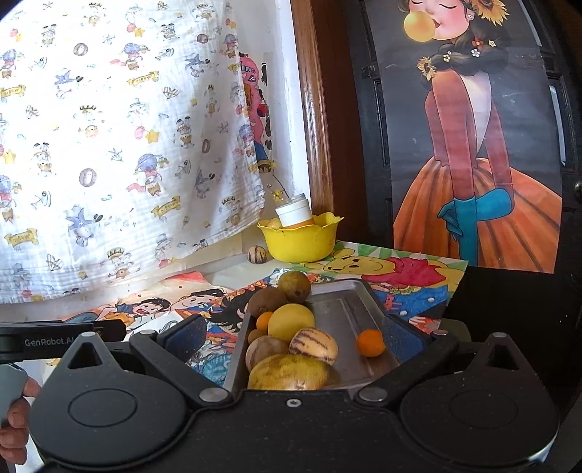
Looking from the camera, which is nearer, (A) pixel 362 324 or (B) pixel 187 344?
(B) pixel 187 344

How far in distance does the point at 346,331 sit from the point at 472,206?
0.646 meters

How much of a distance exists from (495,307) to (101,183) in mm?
1057

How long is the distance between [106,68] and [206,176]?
35.6 centimetres

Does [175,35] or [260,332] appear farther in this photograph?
[175,35]

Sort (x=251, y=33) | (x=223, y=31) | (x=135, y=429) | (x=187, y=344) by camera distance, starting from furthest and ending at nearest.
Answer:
1. (x=251, y=33)
2. (x=223, y=31)
3. (x=187, y=344)
4. (x=135, y=429)

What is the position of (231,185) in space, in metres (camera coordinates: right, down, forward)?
(-0.152, -0.161, 0.636)

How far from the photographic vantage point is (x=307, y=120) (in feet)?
2.401

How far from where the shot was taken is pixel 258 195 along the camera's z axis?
0.698 meters

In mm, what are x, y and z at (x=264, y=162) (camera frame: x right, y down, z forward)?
(-81, -249, 734)

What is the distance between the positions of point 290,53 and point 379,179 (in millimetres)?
524

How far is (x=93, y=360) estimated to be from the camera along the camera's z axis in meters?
0.067

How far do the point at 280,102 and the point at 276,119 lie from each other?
0.065 metres

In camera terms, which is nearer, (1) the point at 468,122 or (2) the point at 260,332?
(2) the point at 260,332

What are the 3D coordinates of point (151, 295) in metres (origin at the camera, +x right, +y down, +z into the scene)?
(-0.298, 0.093, 0.508)

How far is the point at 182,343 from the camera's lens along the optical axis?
10.1 cm

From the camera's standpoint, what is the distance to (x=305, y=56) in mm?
673

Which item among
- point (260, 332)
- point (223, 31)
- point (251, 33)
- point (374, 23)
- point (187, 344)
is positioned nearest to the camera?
point (187, 344)

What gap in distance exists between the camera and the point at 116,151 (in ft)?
1.311

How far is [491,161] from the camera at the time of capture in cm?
62.4

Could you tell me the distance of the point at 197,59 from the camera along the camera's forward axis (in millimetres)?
479

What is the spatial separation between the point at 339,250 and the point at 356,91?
0.588m

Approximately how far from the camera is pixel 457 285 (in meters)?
0.438
